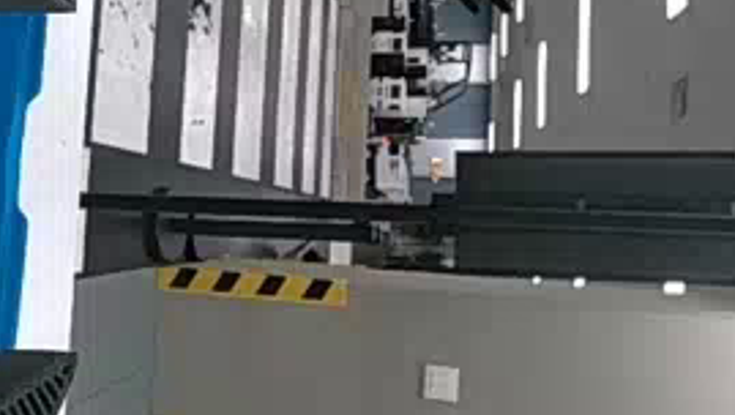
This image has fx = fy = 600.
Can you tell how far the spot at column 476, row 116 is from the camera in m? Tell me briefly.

Depth: 11.69 m.

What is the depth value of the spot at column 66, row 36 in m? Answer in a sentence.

It's about 0.53 m away.

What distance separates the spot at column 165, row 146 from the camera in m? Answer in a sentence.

That's 2.44 m.

